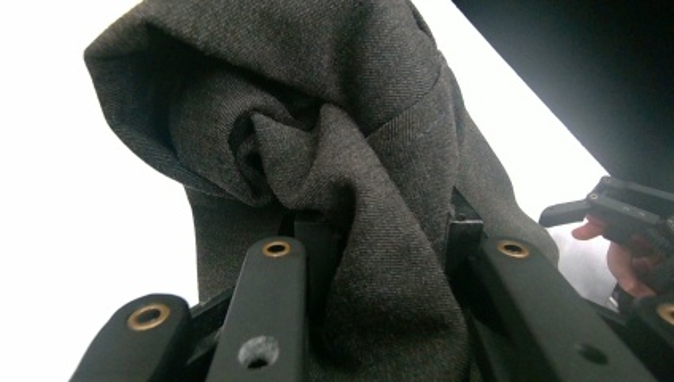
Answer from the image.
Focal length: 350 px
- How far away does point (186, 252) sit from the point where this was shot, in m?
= 0.246
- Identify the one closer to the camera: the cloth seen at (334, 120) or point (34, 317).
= cloth seen at (334, 120)
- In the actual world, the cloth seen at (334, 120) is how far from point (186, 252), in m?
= 0.206
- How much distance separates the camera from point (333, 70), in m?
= 0.081
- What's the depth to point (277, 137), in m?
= 0.083
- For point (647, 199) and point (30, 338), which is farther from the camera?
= point (647, 199)
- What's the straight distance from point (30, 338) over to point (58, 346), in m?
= 0.015
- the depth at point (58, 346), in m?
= 0.203
